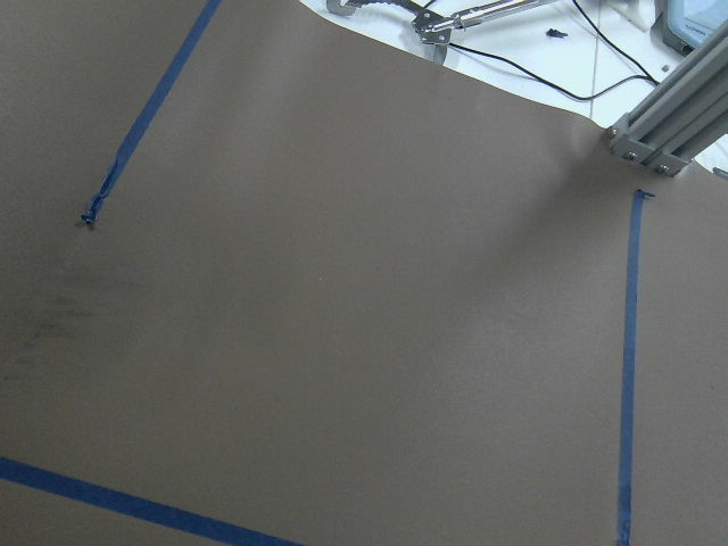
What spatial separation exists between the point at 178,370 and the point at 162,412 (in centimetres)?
2.6

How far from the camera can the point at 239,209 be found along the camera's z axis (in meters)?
0.372

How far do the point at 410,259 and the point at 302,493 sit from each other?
17.4cm

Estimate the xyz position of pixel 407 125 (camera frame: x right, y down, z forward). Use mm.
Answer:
(36, -124, 437)

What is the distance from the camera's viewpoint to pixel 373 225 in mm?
392

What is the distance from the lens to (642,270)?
0.434 meters

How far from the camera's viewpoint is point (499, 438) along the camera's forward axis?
0.347 meters

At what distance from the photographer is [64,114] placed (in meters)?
0.371

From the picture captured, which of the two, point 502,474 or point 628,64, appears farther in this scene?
point 628,64

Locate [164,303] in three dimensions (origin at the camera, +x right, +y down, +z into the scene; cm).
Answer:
(-12.7, 1.7, 33.5)

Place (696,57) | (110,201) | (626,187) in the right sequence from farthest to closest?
1. (626,187)
2. (696,57)
3. (110,201)

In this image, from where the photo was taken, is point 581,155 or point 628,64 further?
point 628,64

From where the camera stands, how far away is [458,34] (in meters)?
0.646

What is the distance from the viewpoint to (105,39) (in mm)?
403

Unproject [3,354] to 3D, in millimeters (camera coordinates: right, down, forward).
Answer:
(-207, 45, 303)

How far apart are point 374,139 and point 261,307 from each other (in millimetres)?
169

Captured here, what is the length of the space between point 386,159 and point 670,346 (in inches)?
10.45

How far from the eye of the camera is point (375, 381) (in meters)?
0.346

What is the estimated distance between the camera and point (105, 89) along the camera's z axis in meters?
0.385

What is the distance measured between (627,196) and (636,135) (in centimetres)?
5.1

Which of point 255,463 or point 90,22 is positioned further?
point 90,22

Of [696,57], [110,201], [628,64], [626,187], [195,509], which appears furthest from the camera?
[628,64]

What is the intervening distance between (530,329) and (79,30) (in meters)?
0.407
